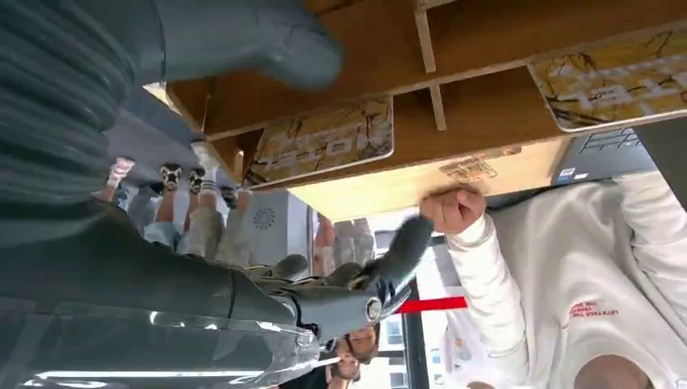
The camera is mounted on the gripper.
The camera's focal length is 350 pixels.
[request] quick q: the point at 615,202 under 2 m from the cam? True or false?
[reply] True
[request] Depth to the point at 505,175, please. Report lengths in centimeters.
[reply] Roughly 52.5 cm from the viewpoint.
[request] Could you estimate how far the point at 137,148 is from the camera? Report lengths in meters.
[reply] Approximately 1.874 m.
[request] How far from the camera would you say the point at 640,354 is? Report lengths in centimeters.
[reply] The point at 640,354 sits about 75.5 cm away.
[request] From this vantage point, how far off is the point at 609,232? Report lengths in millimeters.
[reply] The camera is 813 mm from the point at 609,232.
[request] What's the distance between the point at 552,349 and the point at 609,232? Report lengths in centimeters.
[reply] About 30.5 cm.
